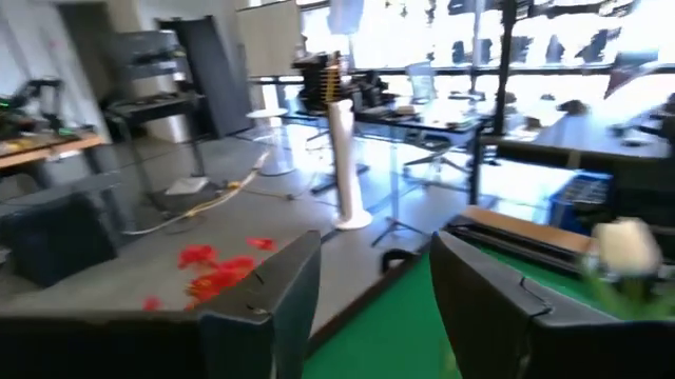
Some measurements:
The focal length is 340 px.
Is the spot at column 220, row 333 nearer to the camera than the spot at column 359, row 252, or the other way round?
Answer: The spot at column 220, row 333
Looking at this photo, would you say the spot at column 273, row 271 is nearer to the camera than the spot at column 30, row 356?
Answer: No
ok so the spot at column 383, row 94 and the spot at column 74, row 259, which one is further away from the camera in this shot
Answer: The spot at column 383, row 94
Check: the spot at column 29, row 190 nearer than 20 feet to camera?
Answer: Yes
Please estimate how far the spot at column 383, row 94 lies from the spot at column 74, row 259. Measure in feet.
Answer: 8.9 feet
